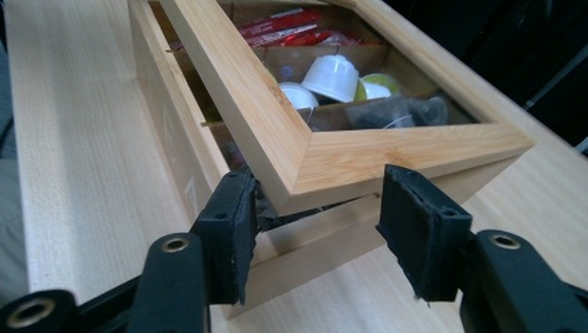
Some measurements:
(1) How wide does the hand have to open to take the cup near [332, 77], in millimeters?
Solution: 38 mm.
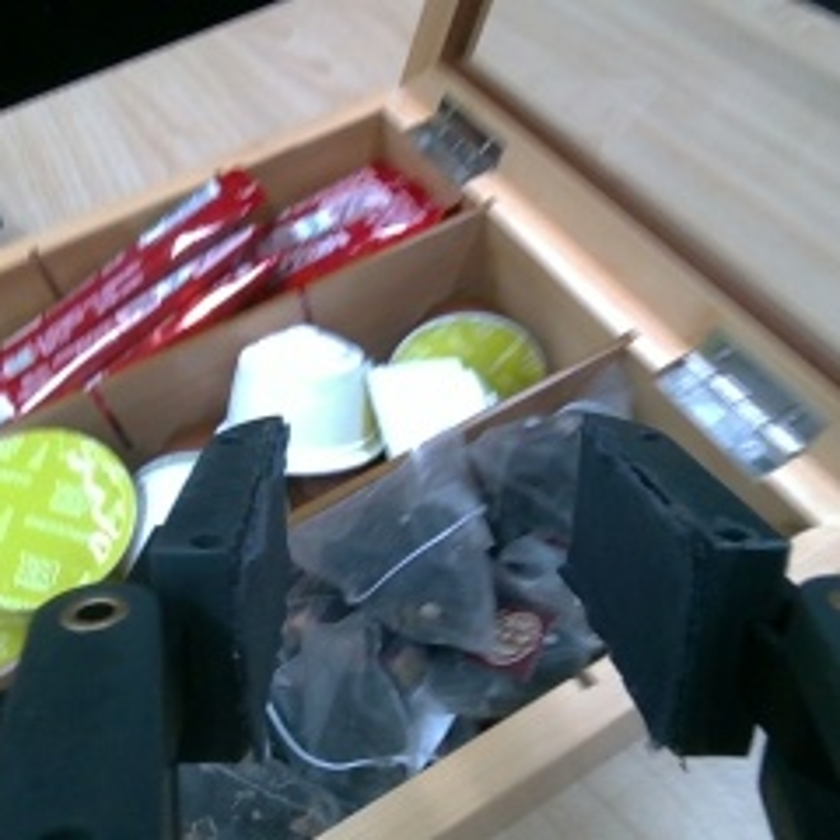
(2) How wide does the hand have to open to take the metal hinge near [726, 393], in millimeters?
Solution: 21 mm.
